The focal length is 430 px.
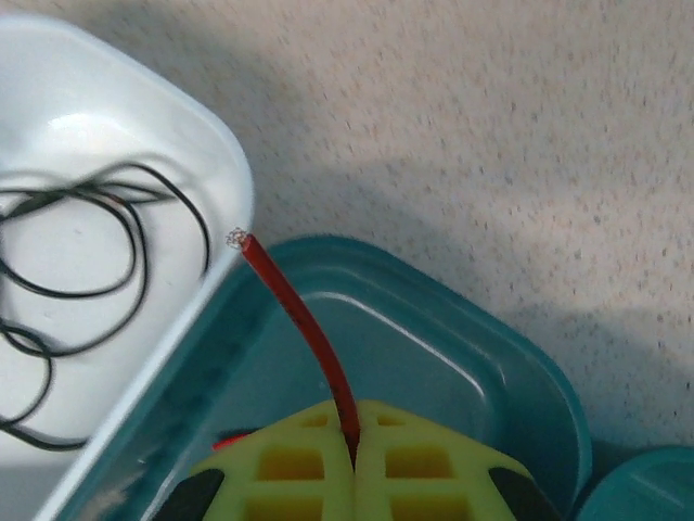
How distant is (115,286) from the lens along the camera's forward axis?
0.225 meters

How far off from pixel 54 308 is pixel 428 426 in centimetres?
22.3

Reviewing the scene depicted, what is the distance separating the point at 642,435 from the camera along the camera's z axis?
230 millimetres

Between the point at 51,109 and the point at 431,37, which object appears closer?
the point at 51,109

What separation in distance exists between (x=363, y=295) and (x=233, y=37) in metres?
0.180

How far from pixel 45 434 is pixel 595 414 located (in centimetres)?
28.9

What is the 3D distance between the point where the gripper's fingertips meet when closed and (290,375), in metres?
0.134

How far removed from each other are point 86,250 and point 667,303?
1.084 feet

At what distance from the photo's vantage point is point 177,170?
231mm

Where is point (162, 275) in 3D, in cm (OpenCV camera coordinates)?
(-10.0, 0.6, 22.7)

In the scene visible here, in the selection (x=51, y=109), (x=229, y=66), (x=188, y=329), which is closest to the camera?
(x=188, y=329)

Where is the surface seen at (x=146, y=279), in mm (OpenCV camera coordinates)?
(-107, 8, 225)

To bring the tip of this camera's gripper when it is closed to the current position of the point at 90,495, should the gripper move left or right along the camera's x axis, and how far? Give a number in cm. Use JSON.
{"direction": "left", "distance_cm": 9.6}

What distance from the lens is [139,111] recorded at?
210mm

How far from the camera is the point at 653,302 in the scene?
245mm

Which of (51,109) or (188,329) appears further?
(51,109)

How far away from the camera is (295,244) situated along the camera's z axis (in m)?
0.171

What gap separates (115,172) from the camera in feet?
0.766

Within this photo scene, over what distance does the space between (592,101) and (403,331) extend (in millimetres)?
192

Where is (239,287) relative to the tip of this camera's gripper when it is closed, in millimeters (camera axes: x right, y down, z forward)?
(-45, -26, 76)

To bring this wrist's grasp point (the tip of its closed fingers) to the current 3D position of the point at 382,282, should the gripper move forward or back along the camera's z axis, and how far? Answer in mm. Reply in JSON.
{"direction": "forward", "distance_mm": 101}

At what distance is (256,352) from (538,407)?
13.7cm

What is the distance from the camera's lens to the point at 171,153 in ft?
0.750

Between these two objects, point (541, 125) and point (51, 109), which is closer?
point (51, 109)

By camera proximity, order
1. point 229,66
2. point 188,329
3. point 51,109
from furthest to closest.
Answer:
point 229,66 → point 51,109 → point 188,329

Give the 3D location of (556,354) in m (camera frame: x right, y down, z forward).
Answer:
(0.116, 0.050, 0.236)

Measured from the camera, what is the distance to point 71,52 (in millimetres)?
191
